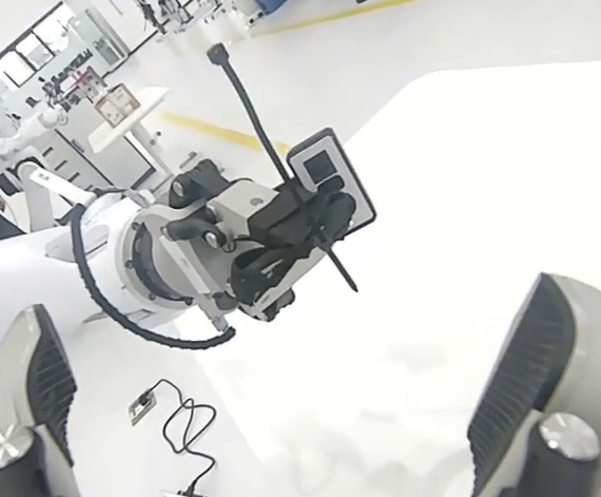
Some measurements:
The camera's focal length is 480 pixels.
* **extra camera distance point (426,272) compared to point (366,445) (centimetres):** 10.3
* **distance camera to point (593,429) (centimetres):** 7.9
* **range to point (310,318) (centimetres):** 54.0
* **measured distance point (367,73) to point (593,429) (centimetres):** 293.7
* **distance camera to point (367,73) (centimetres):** 280.6
